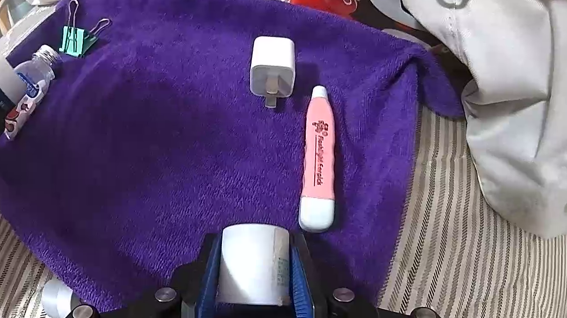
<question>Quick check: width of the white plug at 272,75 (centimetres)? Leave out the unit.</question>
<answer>2.5</answer>
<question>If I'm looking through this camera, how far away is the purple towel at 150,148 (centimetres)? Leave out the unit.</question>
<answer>15.1</answer>
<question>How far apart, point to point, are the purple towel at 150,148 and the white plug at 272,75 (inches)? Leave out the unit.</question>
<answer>3.2</answer>
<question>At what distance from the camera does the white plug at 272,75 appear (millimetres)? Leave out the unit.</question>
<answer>150</answer>
